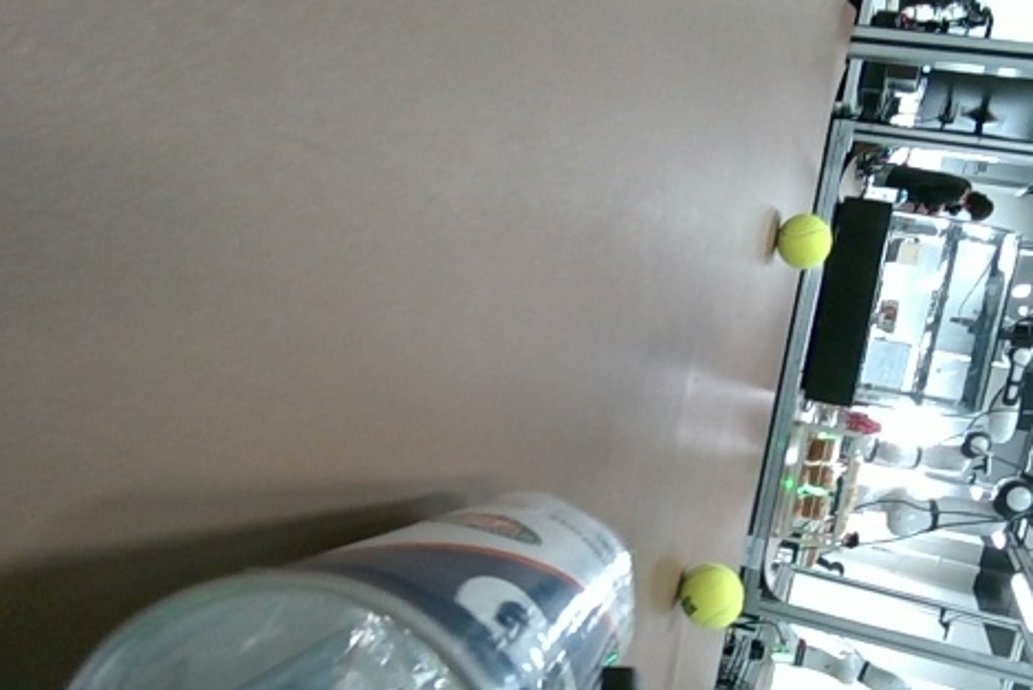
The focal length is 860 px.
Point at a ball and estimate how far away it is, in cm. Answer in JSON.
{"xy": [710, 596], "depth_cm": 88.1}
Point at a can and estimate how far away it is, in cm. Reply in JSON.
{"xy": [465, 624], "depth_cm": 15.5}
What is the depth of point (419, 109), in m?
0.236
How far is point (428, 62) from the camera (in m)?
0.235
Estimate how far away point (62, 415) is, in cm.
14.8
